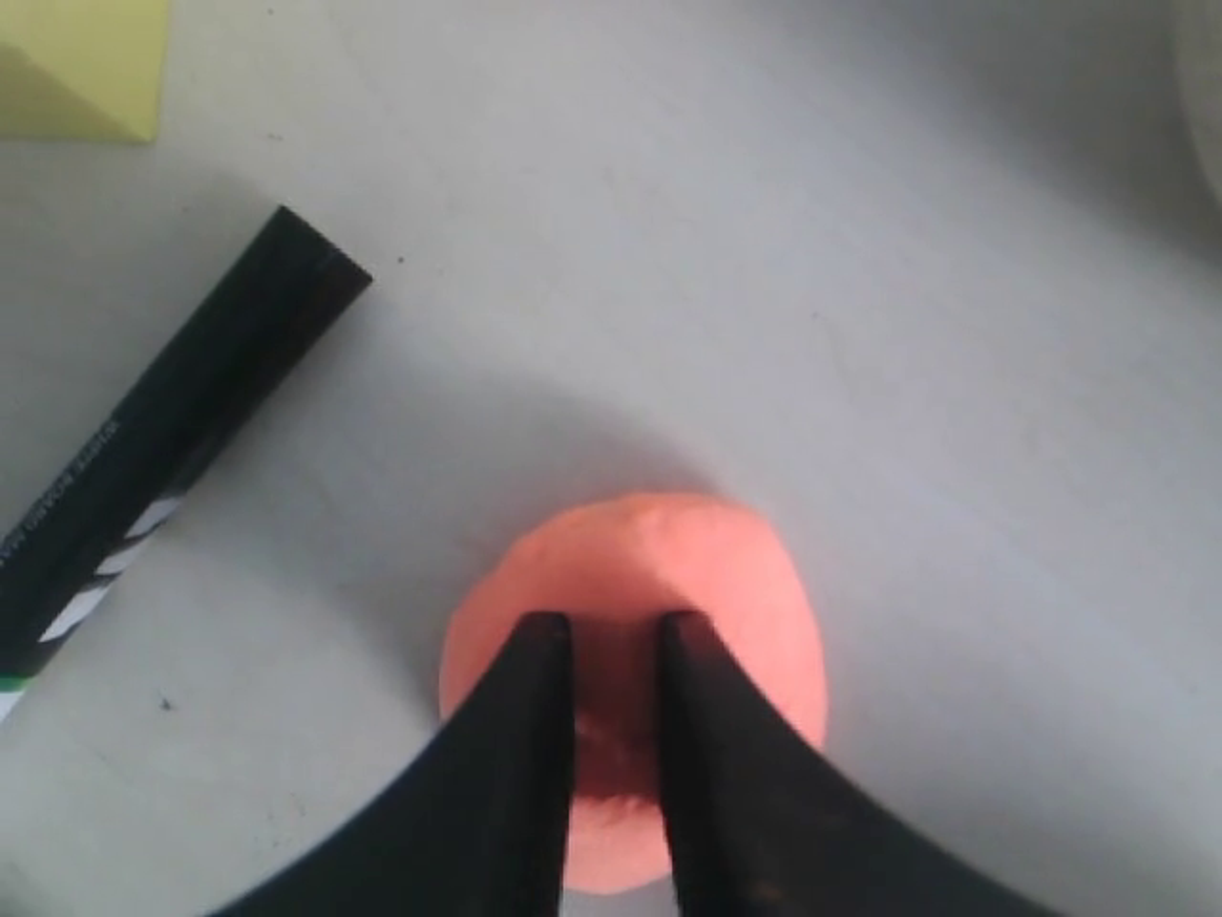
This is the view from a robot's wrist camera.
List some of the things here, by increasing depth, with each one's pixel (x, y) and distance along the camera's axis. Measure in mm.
- yellow sticky note: [71, 69], 126 mm
- black marker: [291, 285], 129 mm

